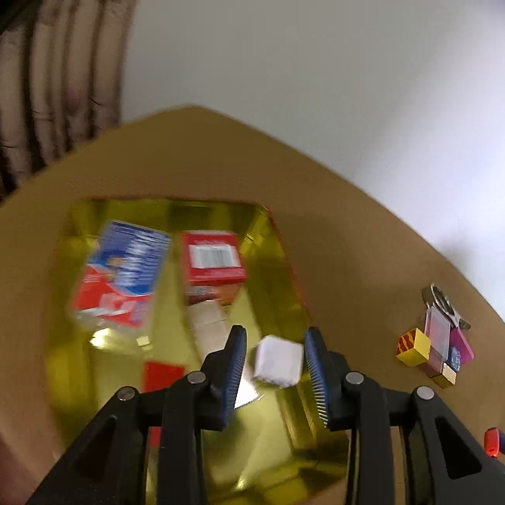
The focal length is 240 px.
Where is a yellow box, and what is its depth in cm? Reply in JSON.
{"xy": [411, 351], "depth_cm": 22.5}
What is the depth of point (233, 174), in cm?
30.4
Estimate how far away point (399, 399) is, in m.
0.066
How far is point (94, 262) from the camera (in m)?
0.128
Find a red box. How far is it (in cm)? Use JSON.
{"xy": [215, 274], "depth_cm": 15.4}
